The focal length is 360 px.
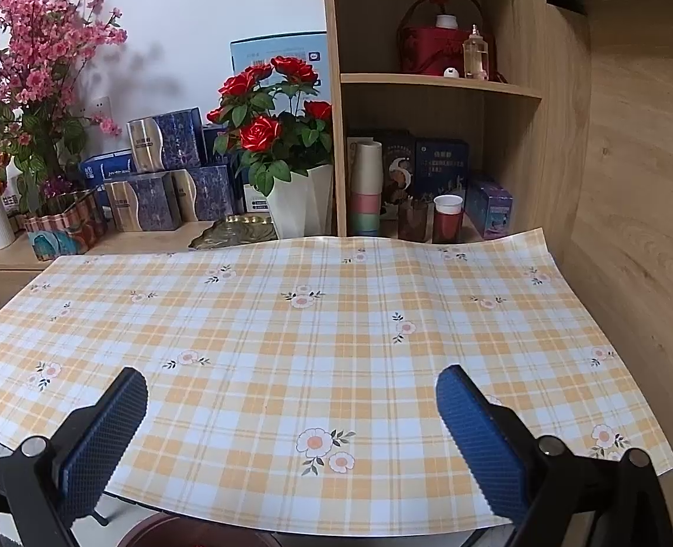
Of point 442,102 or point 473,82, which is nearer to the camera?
point 473,82

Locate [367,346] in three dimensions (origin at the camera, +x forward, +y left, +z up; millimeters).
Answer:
(505, -45, -103)

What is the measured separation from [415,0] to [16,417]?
123.3cm

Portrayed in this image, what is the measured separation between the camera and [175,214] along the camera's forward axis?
954mm

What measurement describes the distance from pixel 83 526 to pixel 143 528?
1.602 ft

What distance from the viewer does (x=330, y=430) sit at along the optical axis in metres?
0.382

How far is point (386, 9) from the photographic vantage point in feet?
2.533

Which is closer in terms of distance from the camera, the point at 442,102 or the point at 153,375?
the point at 153,375

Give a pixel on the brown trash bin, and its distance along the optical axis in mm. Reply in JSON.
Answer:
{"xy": [140, 546], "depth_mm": 357}

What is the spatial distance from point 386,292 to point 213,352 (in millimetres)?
301

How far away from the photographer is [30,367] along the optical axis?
1.389 feet

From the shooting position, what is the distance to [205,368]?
46.2cm

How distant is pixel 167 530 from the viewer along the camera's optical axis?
39.6 cm

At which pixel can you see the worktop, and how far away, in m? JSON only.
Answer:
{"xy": [292, 340], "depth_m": 0.517}

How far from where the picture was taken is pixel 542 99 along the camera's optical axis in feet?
1.902

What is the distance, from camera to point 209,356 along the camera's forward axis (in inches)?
19.04

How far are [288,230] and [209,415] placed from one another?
19.24 inches

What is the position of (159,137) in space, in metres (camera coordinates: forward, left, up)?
(0.848, 0.473, 0.373)

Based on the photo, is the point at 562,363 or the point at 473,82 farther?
the point at 473,82
